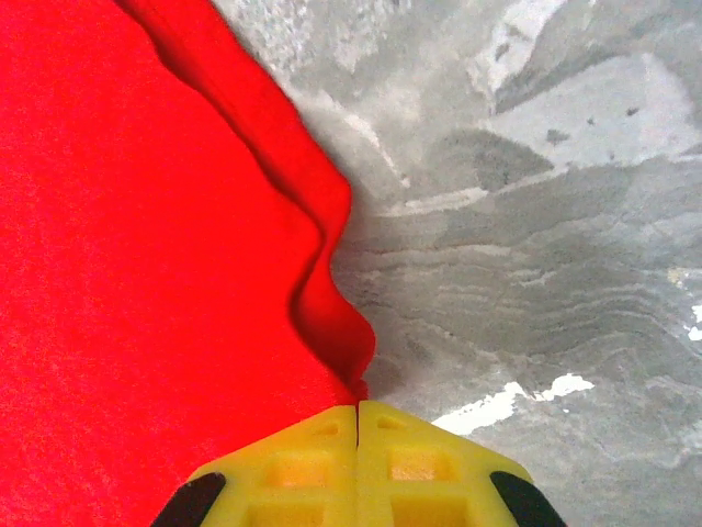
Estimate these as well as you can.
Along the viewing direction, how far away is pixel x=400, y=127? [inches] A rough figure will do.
4 in
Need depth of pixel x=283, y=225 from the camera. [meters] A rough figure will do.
0.11 m
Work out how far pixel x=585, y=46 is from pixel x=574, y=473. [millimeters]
94 mm
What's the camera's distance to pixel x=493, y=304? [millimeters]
99 mm
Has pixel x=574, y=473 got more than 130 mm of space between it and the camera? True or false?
False
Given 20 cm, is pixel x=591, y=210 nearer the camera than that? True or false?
True
